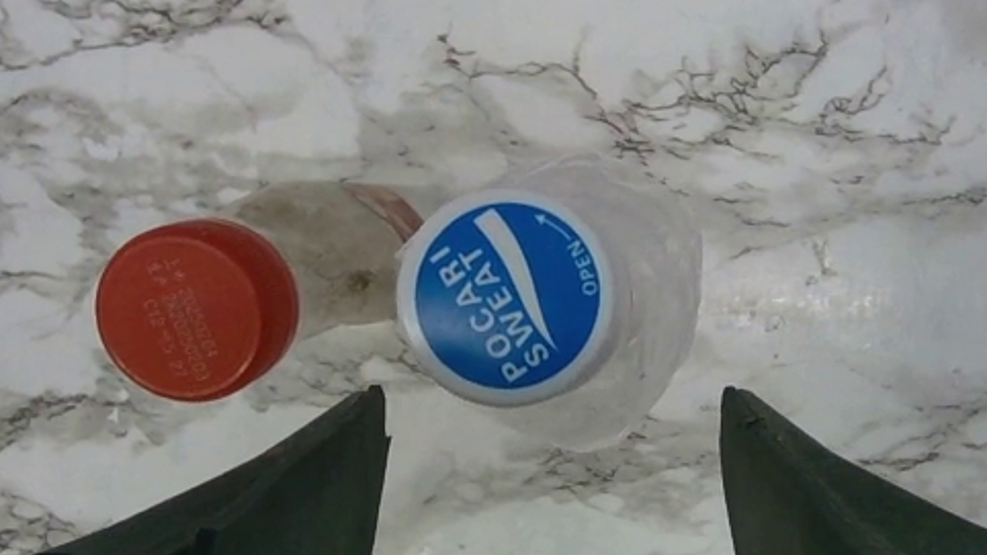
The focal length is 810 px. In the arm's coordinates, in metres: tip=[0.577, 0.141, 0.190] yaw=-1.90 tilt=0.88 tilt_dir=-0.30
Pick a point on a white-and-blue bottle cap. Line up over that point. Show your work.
White-and-blue bottle cap: at (504, 277)
Spot straight below the gripper: (550, 409)
Gap right in the picture ≈ -0.005 m
Gap up in the picture ≈ 0.024 m
Picture right, in the arm's axes = (cos(yaw), sin(yaw)) = (cos(-1.90), sin(-1.90)) = (-0.323, -0.946)
Picture up, in the arm's axes = (-sin(yaw), cos(yaw)) = (0.946, -0.323)
Move = gap right * picture right + gap up * picture up = -0.005 * (-0.323, -0.946) + 0.024 * (0.946, -0.323) = (0.024, -0.003) m
Target = tip + move = (0.577, 0.141) + (0.024, -0.003) = (0.601, 0.138) m
Distance to move = sqrt(0.024^2 + (-0.003)^2) = 0.024 m
Lined up before the move (within 0.02 m)? 0.024 >= 0.02, so no
